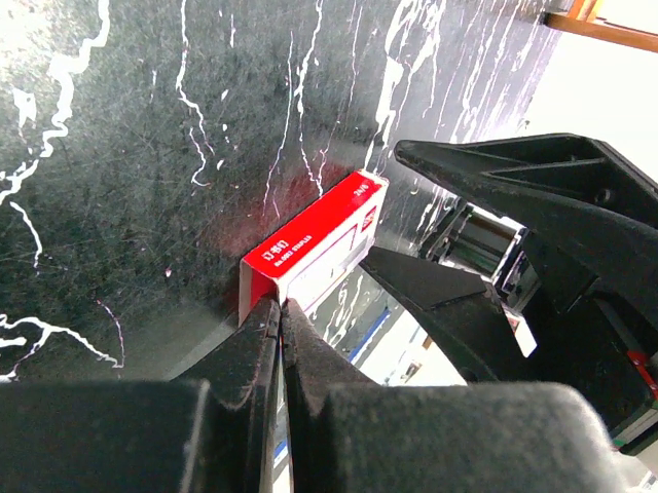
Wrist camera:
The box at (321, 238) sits 5.8 inches from the camera.
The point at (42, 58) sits 2.3 inches from the camera.
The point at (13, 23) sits 2.1 inches from the camera.
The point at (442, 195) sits 15.1 inches from the camera.
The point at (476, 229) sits 19.3 inches from the camera.
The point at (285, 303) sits 5.3 inches from the camera.
